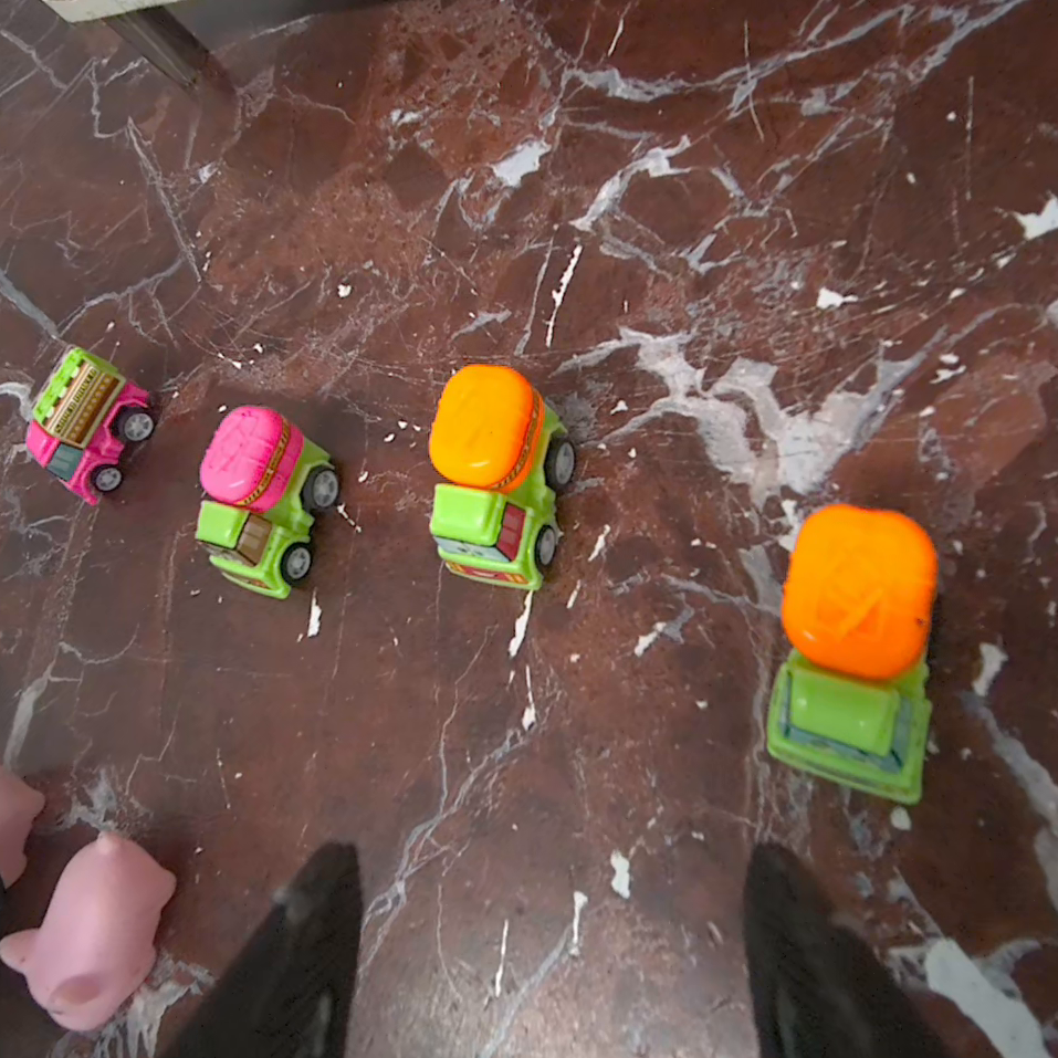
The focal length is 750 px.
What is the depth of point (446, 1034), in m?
0.180
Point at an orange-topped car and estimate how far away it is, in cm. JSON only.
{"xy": [499, 443], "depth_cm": 18.5}
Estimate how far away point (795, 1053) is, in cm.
7.8
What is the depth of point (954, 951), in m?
0.143
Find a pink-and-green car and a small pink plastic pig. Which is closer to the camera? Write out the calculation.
Pink-and-green car: pixel (94, 411), depth ≈ 28.6 cm
Small pink plastic pig: pixel (86, 955), depth ≈ 20.6 cm
Compare the depths: 20.6 < 28.6
Closer: small pink plastic pig
